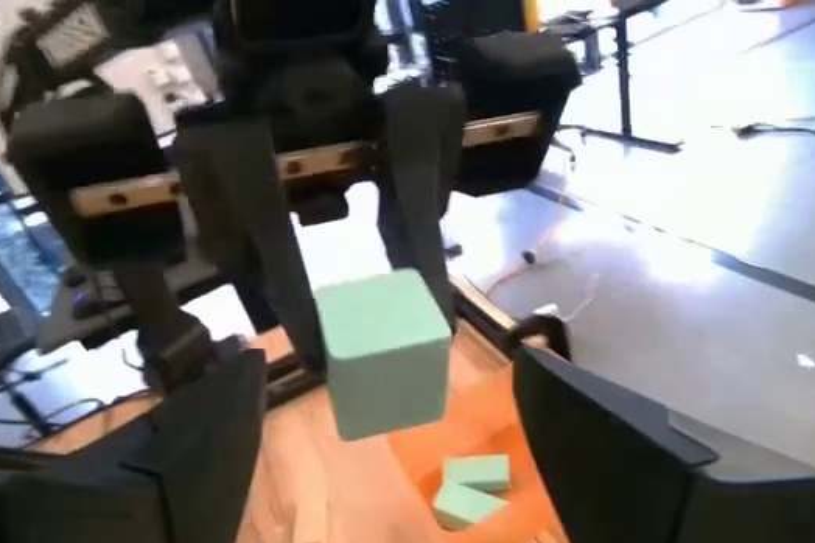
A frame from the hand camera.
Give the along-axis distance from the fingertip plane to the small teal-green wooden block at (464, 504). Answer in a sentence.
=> Ignoring sideways offset, the small teal-green wooden block at (464, 504) is ahead of the fingertips along the gripper's pointing direction by 241 mm.
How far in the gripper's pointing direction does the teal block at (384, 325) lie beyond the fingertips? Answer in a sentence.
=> For the fingertips to be even with the teal block at (384, 325), the arm must advance 22 mm.
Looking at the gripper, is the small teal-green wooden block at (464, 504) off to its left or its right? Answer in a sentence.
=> Aligning the TCP with the small teal-green wooden block at (464, 504) requires a shift to the right.
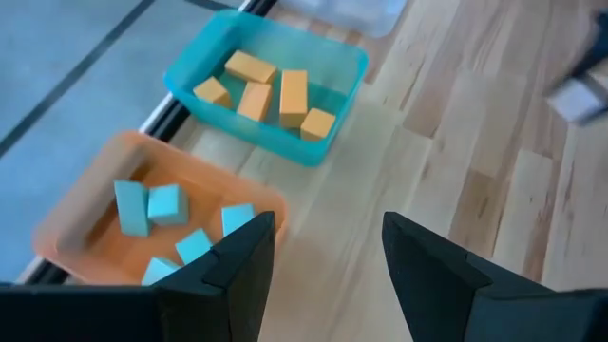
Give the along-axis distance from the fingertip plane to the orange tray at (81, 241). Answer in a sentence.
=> Ignoring sideways offset, the orange tray is ahead of the fingertips along the gripper's pointing direction by 157 mm.
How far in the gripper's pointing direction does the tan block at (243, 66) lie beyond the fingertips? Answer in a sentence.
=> For the fingertips to be even with the tan block at (243, 66), the arm must advance 305 mm.
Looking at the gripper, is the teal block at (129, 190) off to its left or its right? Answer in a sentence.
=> Aligning the TCP with the teal block at (129, 190) requires a shift to the left.
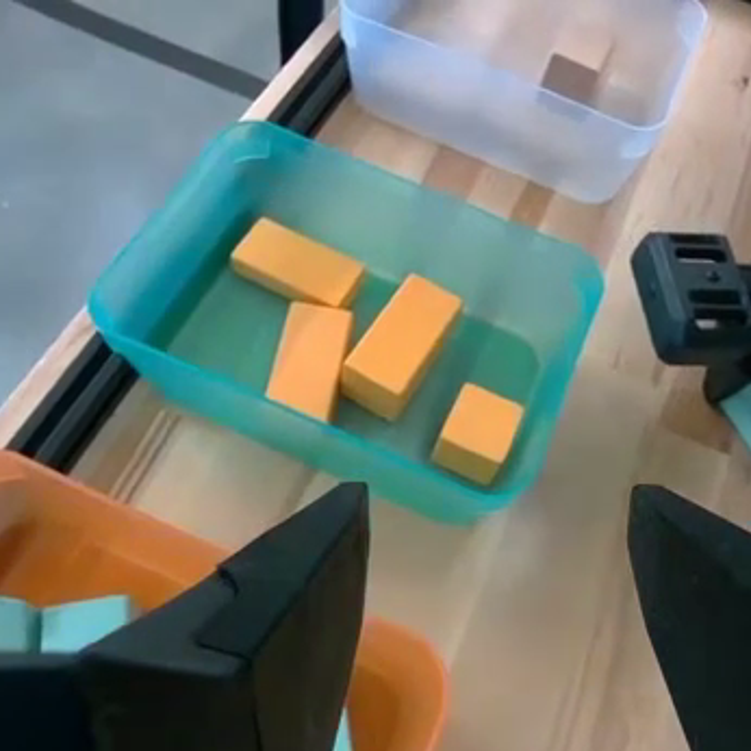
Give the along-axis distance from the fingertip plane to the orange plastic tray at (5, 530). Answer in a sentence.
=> Ignoring sideways offset, the orange plastic tray is ahead of the fingertips along the gripper's pointing direction by 142 mm.
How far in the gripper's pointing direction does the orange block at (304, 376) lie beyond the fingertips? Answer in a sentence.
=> For the fingertips to be even with the orange block at (304, 376), the arm must advance 206 mm.
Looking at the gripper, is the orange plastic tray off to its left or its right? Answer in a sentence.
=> Aligning the TCP with the orange plastic tray requires a shift to the left.
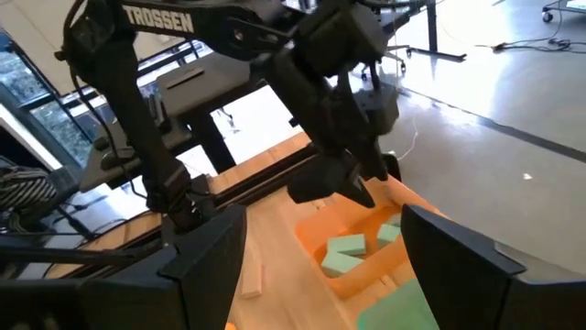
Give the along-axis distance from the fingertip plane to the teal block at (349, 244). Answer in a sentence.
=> Ignoring sideways offset, the teal block at (349, 244) is ahead of the fingertips along the gripper's pointing direction by 311 mm.
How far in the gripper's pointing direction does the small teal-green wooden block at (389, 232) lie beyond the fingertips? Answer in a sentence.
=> For the fingertips to be even with the small teal-green wooden block at (389, 232), the arm must advance 299 mm.
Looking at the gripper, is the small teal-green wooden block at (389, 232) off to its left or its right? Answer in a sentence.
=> Aligning the TCP with the small teal-green wooden block at (389, 232) requires a shift to the right.
